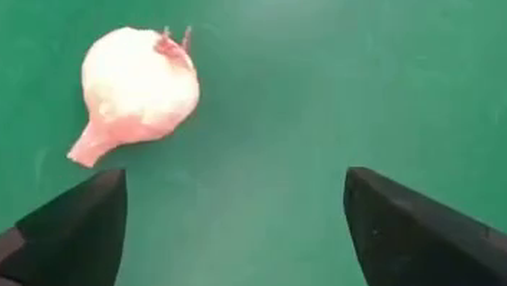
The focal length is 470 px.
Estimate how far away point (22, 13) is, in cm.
19.9
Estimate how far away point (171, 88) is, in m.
0.162
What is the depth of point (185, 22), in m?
0.201
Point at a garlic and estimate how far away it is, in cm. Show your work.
Location: (135, 94)
Opposite edges: (82, 91), (194, 108)
Size in the image = sqrt((194 - 82)^2 + (108 - 91)^2) = 113 px
Actual size: about 4.1 cm
Distance = focal length * actual size / size in the image = 470 * 4.1 / 113 = 17.1 cm
